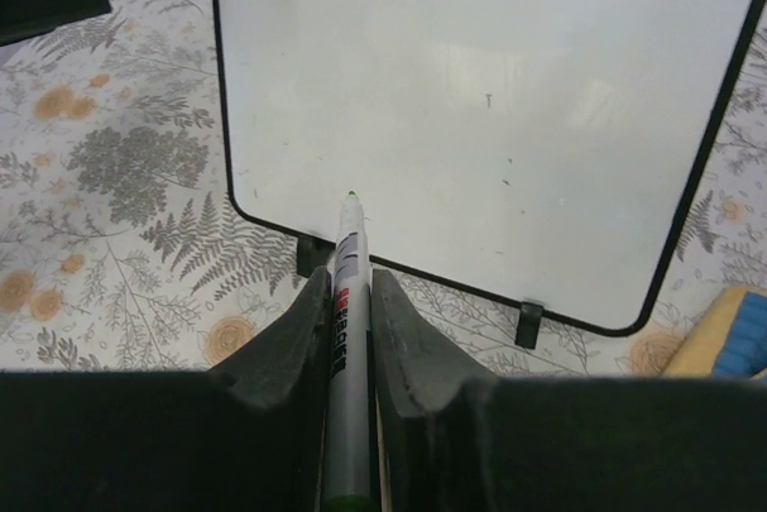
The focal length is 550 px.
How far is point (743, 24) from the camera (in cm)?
22.8
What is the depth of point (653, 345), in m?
0.337
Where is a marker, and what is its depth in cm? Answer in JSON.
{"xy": [350, 468], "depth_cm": 8.3}
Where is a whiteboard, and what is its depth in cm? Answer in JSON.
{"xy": [473, 76], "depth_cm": 29.3}
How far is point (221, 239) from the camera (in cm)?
44.5
